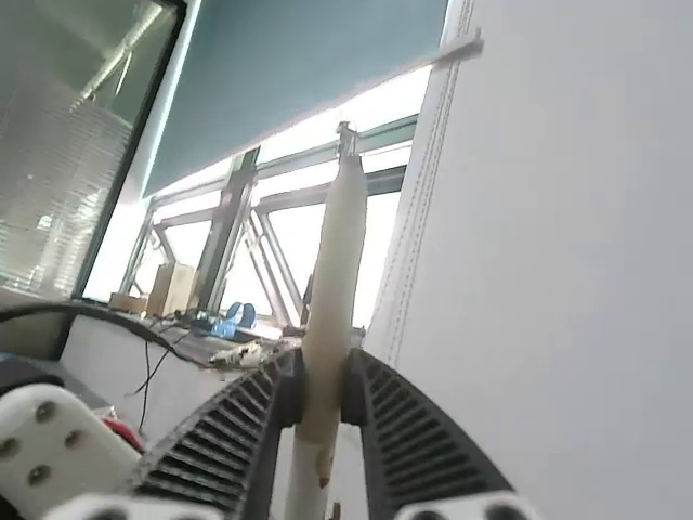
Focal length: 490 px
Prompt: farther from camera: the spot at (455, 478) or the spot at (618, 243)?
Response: spot at (618, 243)

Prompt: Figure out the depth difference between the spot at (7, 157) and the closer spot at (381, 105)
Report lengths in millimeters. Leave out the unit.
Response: 904

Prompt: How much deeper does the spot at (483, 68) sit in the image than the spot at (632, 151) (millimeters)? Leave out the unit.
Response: 220

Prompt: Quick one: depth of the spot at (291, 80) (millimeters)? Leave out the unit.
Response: 1290

